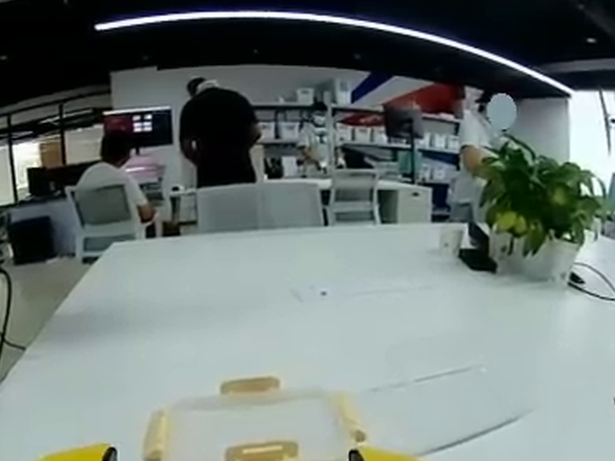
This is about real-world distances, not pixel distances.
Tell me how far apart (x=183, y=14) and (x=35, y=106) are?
309.2cm

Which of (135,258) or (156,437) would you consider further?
(135,258)

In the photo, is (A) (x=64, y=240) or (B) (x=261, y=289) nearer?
(B) (x=261, y=289)

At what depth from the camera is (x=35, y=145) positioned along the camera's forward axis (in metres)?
4.610

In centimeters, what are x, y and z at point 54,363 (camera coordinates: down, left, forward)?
(17.5, 33.9, 38.3)

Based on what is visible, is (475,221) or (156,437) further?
(475,221)

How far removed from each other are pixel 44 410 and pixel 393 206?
346.2 centimetres

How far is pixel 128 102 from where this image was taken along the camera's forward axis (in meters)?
5.226

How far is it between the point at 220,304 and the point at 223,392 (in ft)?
0.931

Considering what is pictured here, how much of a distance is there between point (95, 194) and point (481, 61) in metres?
6.242

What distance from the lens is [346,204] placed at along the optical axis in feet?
11.184

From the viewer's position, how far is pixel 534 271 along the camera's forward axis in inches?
30.68

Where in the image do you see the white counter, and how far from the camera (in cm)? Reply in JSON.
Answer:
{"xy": [413, 322], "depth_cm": 55.6}

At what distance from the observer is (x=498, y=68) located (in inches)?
212.39

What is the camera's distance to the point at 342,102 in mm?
5958

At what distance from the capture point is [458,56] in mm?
5464

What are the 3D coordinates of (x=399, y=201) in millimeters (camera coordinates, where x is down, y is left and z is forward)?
(-297, -899, 3463)

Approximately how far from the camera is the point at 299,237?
1124 mm
